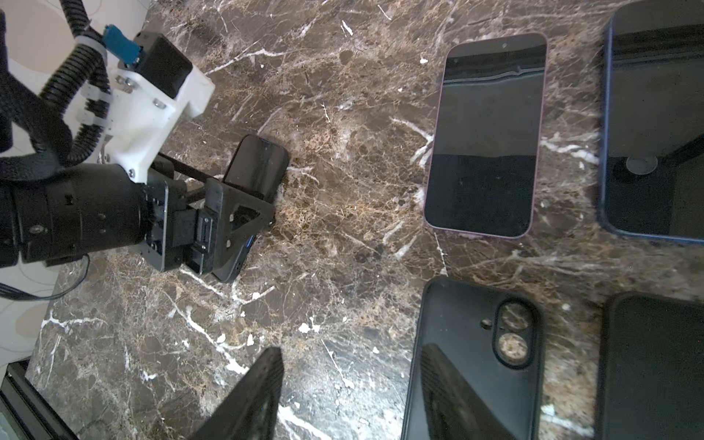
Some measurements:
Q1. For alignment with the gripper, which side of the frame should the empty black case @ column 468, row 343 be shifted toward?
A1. Left.

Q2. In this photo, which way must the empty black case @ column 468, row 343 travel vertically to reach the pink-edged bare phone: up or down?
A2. Up.

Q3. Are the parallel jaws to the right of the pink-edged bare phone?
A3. No.

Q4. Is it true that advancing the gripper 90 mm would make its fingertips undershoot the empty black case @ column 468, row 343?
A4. No.

